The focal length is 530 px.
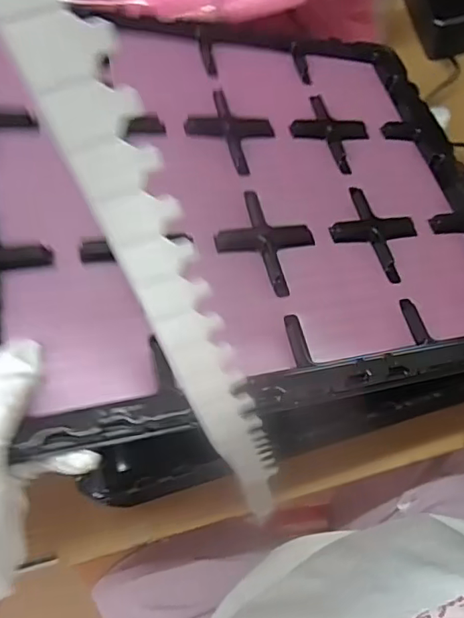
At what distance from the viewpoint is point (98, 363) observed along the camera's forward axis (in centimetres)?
31.5

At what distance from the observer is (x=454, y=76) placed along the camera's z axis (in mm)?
555

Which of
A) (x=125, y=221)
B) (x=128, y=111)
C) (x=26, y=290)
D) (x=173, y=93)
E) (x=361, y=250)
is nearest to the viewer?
(x=128, y=111)

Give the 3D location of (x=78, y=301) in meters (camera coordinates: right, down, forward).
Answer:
(-0.086, -0.002, 0.329)

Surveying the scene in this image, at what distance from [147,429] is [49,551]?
0.797 feet

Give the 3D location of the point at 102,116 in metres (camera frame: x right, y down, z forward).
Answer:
(-0.041, -0.063, 0.193)

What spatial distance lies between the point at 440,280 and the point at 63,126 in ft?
0.876

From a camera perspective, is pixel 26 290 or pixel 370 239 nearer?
pixel 26 290

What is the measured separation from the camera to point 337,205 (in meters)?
0.389

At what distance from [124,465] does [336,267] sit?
213 millimetres

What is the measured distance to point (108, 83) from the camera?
0.614 feet

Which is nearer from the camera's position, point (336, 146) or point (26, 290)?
point (26, 290)

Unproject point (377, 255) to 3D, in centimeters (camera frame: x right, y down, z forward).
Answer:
(10.4, -3.7, 36.8)

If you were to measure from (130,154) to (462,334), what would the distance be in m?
0.232

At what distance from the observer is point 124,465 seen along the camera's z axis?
0.403 m

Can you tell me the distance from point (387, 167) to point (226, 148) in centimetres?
12.8

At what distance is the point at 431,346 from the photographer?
32.0 centimetres

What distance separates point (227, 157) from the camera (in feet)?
1.322

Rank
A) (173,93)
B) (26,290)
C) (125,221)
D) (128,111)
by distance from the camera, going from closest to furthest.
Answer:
(128,111)
(125,221)
(26,290)
(173,93)

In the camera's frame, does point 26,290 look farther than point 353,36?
No

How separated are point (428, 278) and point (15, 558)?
0.297 meters

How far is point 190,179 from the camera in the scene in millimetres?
387

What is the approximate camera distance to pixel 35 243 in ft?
1.091
